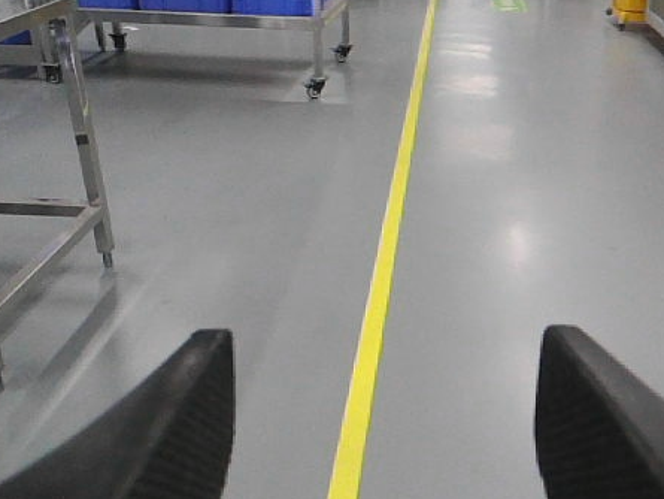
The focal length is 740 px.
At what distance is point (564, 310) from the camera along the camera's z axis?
197.8 cm

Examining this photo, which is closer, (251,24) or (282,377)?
(282,377)

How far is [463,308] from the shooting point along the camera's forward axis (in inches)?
78.38

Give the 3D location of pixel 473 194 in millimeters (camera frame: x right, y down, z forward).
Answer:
(512, -195, 2628)

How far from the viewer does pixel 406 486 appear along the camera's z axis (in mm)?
1461

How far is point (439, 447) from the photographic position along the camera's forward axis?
5.082 feet

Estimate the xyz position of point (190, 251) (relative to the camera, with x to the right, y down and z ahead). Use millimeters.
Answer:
(-431, 5, 2312)

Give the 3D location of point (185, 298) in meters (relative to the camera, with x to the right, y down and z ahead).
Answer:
(-0.398, 0.132, 2.083)

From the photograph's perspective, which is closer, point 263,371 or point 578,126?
point 263,371

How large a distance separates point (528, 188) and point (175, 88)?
79.17 inches

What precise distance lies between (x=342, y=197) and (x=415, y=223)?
321mm

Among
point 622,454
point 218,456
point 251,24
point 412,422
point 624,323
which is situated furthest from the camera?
point 251,24

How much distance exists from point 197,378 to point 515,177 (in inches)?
109.44

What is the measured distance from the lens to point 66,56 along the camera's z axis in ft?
6.343

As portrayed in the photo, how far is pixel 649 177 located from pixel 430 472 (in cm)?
177.1

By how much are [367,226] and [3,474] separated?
4.194ft

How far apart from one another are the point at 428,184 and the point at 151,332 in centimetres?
122.1

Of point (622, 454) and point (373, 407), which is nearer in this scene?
point (622, 454)

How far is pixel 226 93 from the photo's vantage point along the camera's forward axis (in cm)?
377.0

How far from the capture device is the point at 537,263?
2.195 m

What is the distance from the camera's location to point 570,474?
0.342 feet

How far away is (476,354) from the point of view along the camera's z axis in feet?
5.951

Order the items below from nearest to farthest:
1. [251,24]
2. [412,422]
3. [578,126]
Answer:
[412,422]
[578,126]
[251,24]
